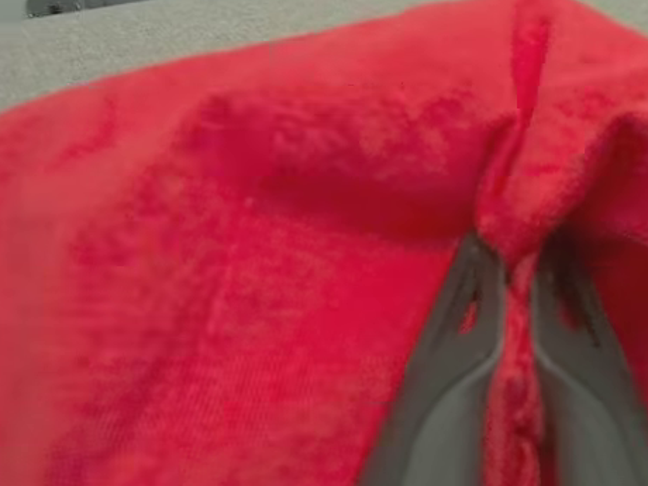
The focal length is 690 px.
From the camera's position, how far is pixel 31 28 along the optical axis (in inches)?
11.54

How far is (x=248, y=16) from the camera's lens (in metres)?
0.305

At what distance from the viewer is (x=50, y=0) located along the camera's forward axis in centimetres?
57.3

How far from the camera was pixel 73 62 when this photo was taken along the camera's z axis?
273 mm

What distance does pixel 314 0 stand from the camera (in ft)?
1.053
